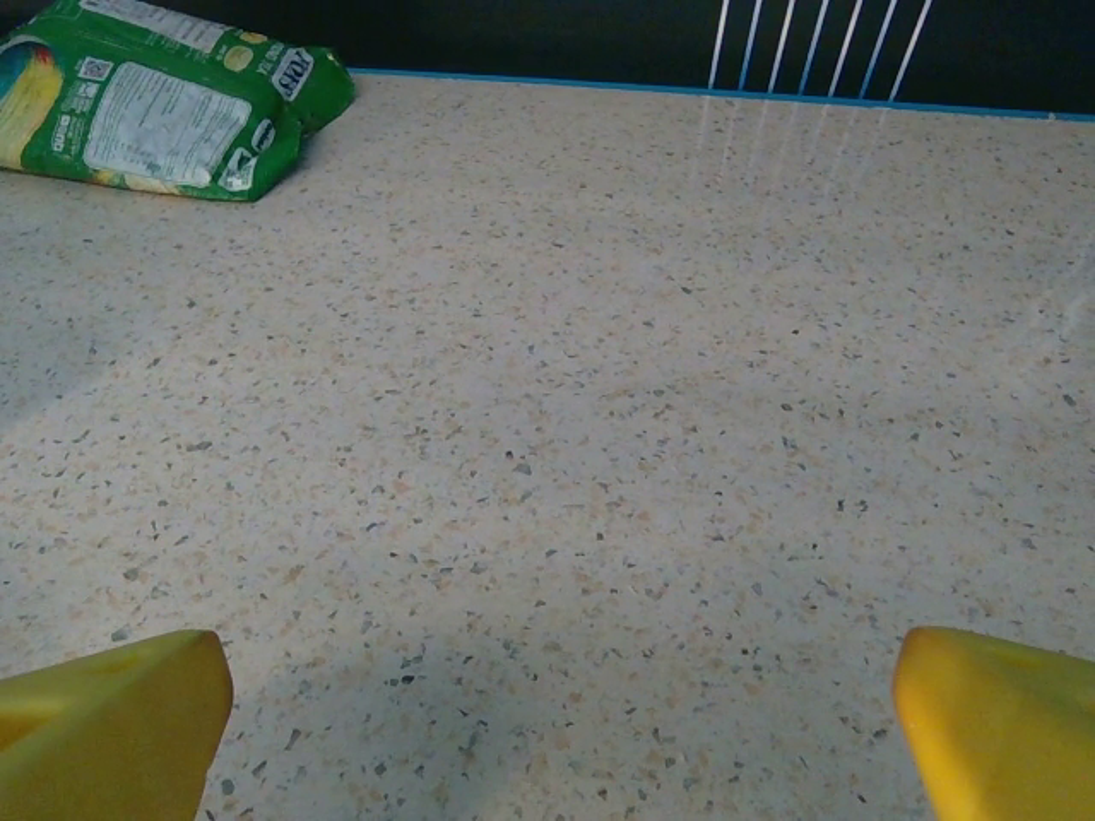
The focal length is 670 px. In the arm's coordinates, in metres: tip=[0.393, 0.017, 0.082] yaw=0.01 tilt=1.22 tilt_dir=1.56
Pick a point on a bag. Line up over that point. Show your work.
Bag: at (134, 94)
Going straight down, the gripper lands at: (548, 801)
Error right in the picture ≈ -0.190 m
Error up in the picture ≈ 0.279 m
Picture right, in the arm's axes = (cos(yaw), sin(yaw)) = (cos(0.01), sin(0.01)) = (1.000, 0.010)
Picture up, in the arm's axes = (-sin(yaw), cos(yaw)) = (-0.010, 1.000)
Move = error right · picture right + error up · picture up = -0.190 · (1.000, 0.010) + 0.279 · (-0.010, 1.000) = (-0.193, 0.277) m
Goal = tip + move = (0.393, 0.017) + (-0.193, 0.277) = (0.200, 0.294) m
Length of the move = √((-0.193)² + 0.277²) = 0.338 m
Lined up before moving (within 0.02 m)? 0.338 ≥ 0.02, so no
